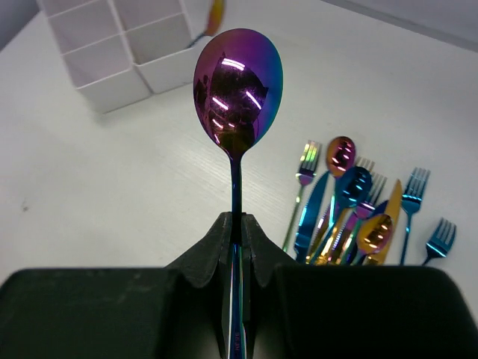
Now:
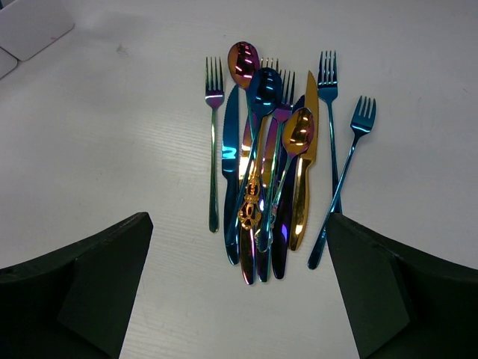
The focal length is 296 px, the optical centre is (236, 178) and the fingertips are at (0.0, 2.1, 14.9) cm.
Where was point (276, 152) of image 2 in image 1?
[349, 245]
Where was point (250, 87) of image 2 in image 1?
[341, 179]
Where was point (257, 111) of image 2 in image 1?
[341, 203]
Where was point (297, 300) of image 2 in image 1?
out of view
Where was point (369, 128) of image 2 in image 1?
[444, 251]
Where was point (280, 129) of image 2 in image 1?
[358, 225]
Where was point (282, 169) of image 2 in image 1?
[350, 262]
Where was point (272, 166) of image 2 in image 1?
[341, 256]
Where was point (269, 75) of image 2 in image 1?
[362, 176]
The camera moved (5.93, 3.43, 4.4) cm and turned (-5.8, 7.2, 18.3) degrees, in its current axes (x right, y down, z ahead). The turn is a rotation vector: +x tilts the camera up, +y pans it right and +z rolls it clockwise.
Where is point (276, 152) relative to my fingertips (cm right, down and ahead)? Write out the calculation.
Match in image 1: (349, 245)
Lens distortion: small
With the camera's turn undone = (349, 245) rotated by (5.8, -7.2, -18.3) degrees = (317, 182)
Shift in x = 317 - 276 = 41 px
Pixels from centre = 317 - 236 = 81 px
Depth = (focal length × move right - pixels from centre × move ahead) / shift = (296 × 5.93 - 81 × 4.4) / 41 = (1755.28 - 356.4) / 41 = 1398.88 / 41 = 34.1 cm
Right of the camera = (x - centre x) × depth / focal length = (276 - 236) × 34.1 / 296 = 4.6 cm
Down from the camera = (y - centre y) × depth / focal length = (152 - 178) × 34.1 / 296 = -3.0 cm
From the fingertips = (right, down, depth) - fingertips = (4.6, -3.0, 34.1) - (0.0, 2.1, 14.9) = (4.6, -5.1, 19.2) cm
Between the fingers? no
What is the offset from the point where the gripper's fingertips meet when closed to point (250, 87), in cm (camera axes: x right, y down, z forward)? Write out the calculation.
Match in image 1: (341, 179)
Lens distortion: small
With the camera's turn undone = (341, 179) rotated by (5.8, -7.2, -18.3) degrees = (293, 123)
Shift in x = 293 - 250 = 43 px
Pixels from centre = 293 - 236 = 57 px
Depth = (focal length × move right - pixels from centre × move ahead) / shift = (296 × 5.93 - 57 × 4.4) / 43 = (1755.28 - 250.8) / 43 = 1504.48 / 43 = 35.0 cm
Right of the camera = (x - centre x) × depth / focal length = (250 - 236) × 35.0 / 296 = 1.7 cm
Down from the camera = (y - centre y) × depth / focal length = (87 - 178) × 35.0 / 296 = -10.8 cm
From the fingertips = (right, down, depth) - fingertips = (1.7, -10.8, 35.0) - (0.0, 2.1, 14.9) = (1.7, -12.9, 20.1) cm
Between the fingers? no
